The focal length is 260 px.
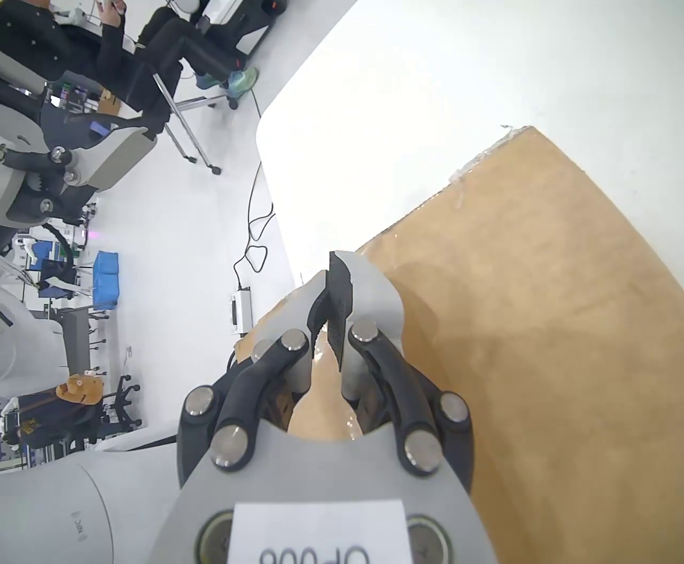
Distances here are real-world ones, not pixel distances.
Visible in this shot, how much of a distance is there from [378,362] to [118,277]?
3.499m

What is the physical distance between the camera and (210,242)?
1735 mm

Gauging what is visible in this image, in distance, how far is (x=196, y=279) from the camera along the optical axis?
5.935 ft

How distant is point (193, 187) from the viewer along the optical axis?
6.271ft

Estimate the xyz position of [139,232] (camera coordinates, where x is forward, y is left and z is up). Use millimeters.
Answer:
(2465, 1868, 409)

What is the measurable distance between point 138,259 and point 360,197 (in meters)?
2.806

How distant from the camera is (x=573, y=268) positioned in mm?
82

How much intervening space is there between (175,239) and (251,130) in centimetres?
107.6

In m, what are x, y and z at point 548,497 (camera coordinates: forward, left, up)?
(0.079, -0.076, -0.077)

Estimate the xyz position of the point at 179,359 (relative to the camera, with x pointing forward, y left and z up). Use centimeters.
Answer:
(186.2, 110.4, -62.0)

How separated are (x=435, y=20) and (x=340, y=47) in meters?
0.157

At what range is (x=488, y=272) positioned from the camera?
9.9 cm

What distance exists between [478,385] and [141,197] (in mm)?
3166

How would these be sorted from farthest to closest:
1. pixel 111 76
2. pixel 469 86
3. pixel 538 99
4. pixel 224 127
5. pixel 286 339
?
pixel 224 127
pixel 111 76
pixel 469 86
pixel 538 99
pixel 286 339

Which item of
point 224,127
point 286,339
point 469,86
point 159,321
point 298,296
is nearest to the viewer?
point 286,339

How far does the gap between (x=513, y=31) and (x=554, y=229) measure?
295 mm

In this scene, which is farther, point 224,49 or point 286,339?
point 224,49

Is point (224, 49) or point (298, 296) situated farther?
point (224, 49)

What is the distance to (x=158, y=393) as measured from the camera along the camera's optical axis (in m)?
2.024

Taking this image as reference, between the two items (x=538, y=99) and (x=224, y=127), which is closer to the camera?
(x=538, y=99)

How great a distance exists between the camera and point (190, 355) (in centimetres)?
178.2

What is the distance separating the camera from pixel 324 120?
1.306ft

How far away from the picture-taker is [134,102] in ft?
4.058
